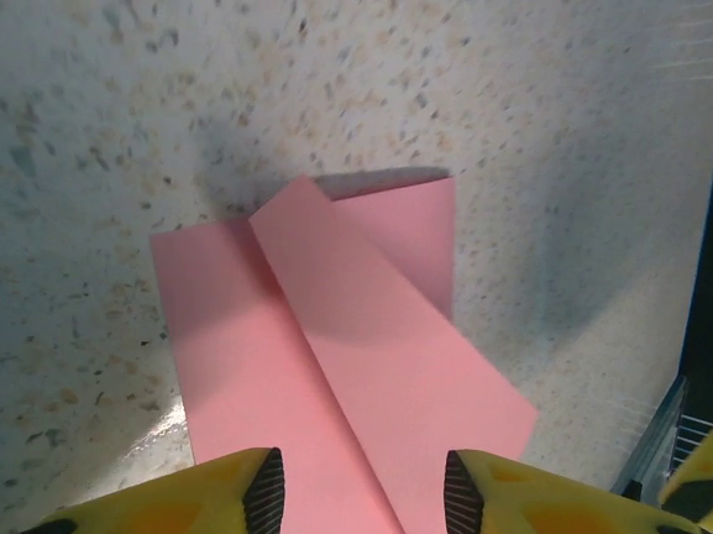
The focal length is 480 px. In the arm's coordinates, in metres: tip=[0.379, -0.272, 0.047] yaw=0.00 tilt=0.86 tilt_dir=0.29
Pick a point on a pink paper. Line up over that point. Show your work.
Pink paper: pixel (251, 380)
Going straight down, the gripper lands at: (256, 412)
Offset right in the picture ~ -0.001 m
Offset up in the picture ~ 0.009 m
Picture right, in the arm's axes = (cos(yaw), sin(yaw)) = (cos(0.00), sin(0.00)) = (1.000, 0.000)
Picture up, in the arm's axes = (-sin(yaw), cos(yaw)) = (0.000, 1.000)
Move = offset right * picture right + offset up * picture up = -0.001 * (1.000, 0.000) + 0.009 * (0.000, 1.000) = (-0.001, 0.009) m
Target = tip + move = (0.379, -0.272) + (-0.001, 0.009) = (0.378, -0.263) m
Distance to move = sqrt((-0.001)**2 + 0.009**2) = 0.009 m
Lined up to begin with (within 0.02 m)? 0.009 < 0.02, so yes
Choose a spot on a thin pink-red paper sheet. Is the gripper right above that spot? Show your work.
Thin pink-red paper sheet: pixel (341, 367)
Going straight down, the gripper lands at: (256, 412)
Offset right in the picture ~ 0.020 m
Offset up in the picture ~ 0.008 m
Picture right, in the arm's axes = (cos(yaw), sin(yaw)) = (cos(0.00), sin(0.00)) = (1.000, 0.000)
Picture up, in the arm's axes = (-sin(yaw), cos(yaw)) = (0.000, 1.000)
Move = offset right * picture right + offset up * picture up = 0.020 * (1.000, 0.000) + 0.008 * (0.000, 1.000) = (0.020, 0.008) m
Target = tip + move = (0.379, -0.272) + (0.020, 0.008) = (0.399, -0.264) m
Distance to move = sqrt(0.020**2 + 0.008**2) = 0.022 m
Lined up (within 0.02 m)? 0.022 >= 0.02, so no
